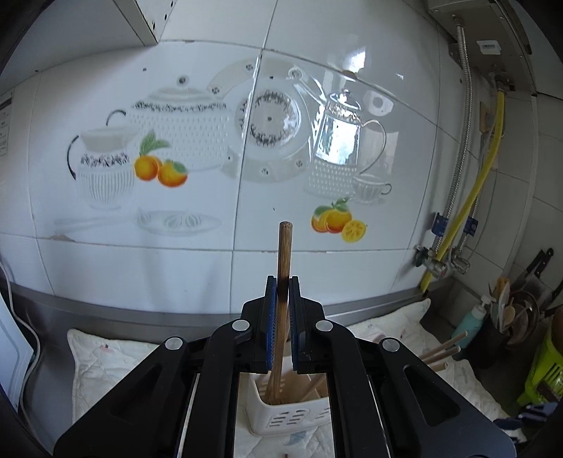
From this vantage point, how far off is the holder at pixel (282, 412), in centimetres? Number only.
16.6
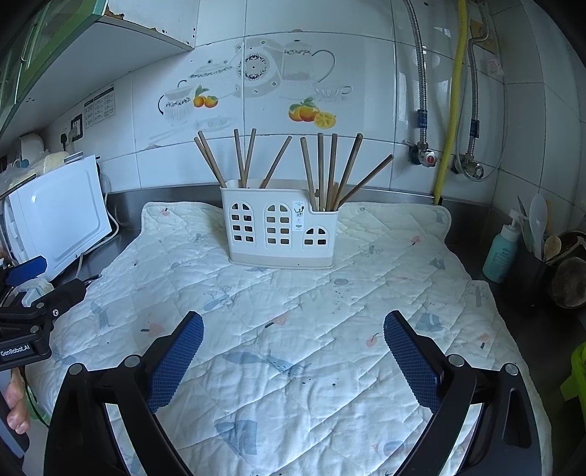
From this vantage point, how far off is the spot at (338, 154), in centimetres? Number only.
47.4
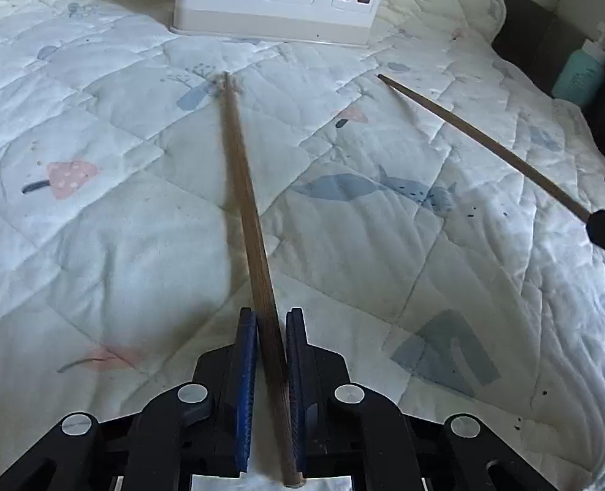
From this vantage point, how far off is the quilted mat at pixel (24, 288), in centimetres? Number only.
11.5
